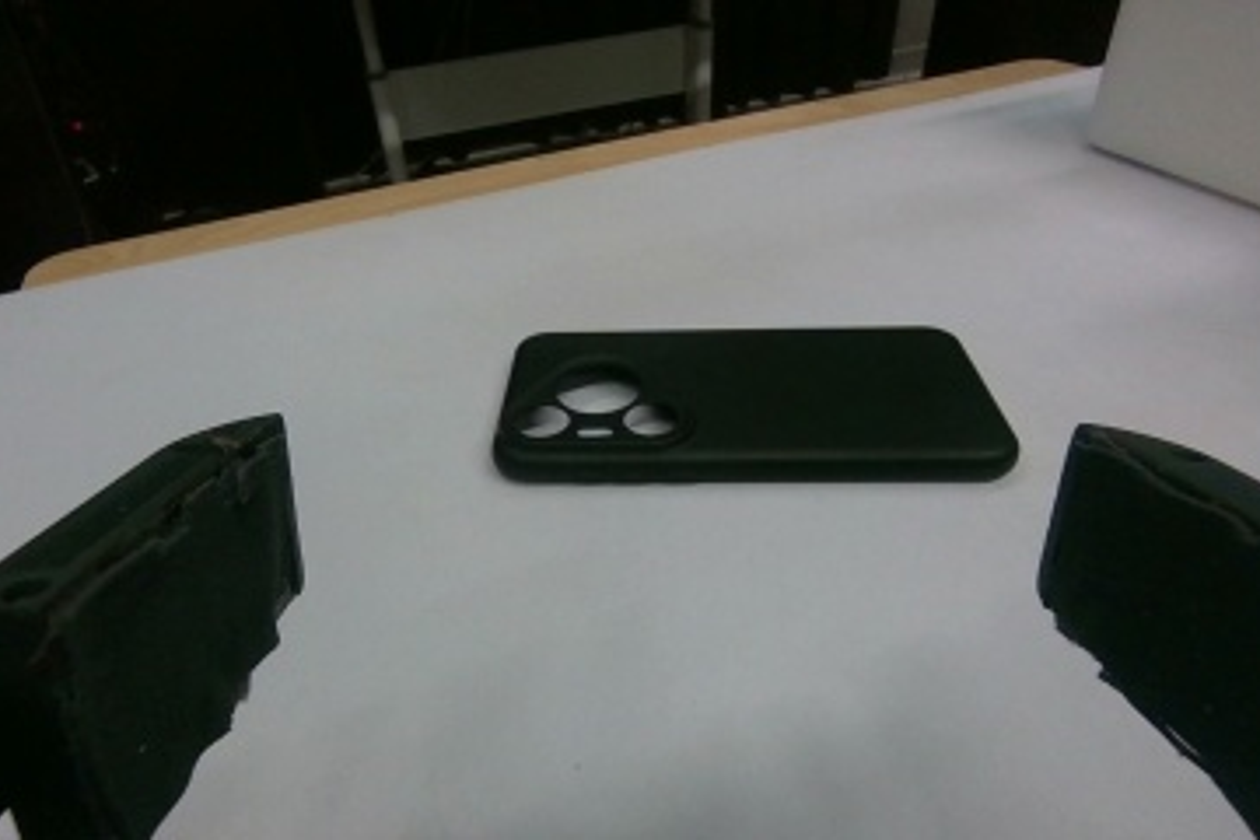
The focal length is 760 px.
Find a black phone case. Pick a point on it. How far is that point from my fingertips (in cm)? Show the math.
Where the fingertips would meet: at (663, 471), depth ≈ 11.4 cm
Black phone case: at (726, 404), depth ≈ 25.2 cm
Ahead = object depth − fingertip depth = 25.2 − 11.4 = 13.8 cm
Right of the fingertips ≈ 3.3 cm
Down from the fingertips ≈ -1.3 cm
Distance = √(ahead² + right² + down²) = √(13.8² + 3.3² + (-1.3)²) = 14.2 cm
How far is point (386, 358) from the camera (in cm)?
30.5
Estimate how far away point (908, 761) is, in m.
0.167
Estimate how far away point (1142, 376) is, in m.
0.271
